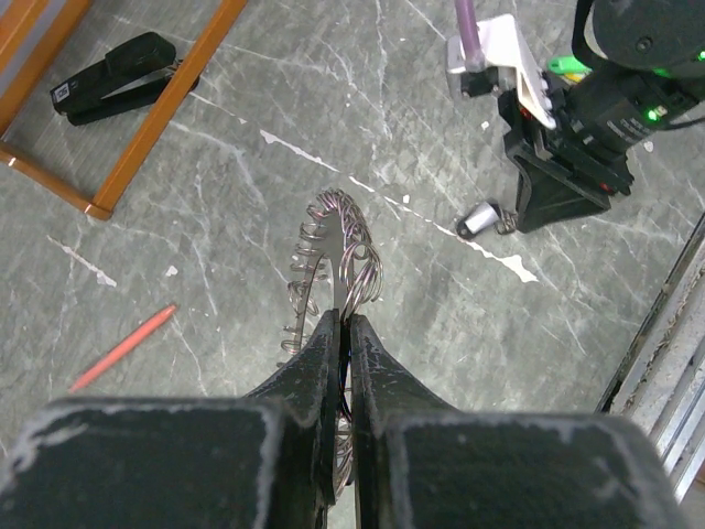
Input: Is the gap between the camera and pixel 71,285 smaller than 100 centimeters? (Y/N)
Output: Y
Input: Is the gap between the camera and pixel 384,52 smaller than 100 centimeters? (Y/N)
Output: Y
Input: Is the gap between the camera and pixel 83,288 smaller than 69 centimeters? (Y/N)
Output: Y
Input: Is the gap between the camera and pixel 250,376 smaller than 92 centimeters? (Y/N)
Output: Y
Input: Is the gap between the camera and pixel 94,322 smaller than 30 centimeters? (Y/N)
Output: N
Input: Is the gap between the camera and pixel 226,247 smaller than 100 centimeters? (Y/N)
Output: Y
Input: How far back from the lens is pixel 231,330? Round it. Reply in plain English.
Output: 45 centimeters from the camera.
